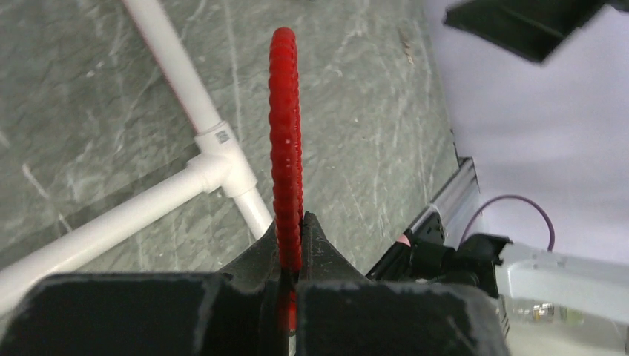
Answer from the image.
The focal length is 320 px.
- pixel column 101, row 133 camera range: 252 mm
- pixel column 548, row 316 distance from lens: 853 mm
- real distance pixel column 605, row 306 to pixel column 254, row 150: 430 mm
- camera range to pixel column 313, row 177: 400 mm
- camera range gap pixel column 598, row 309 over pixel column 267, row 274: 285 mm
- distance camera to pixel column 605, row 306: 358 mm
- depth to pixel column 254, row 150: 344 mm
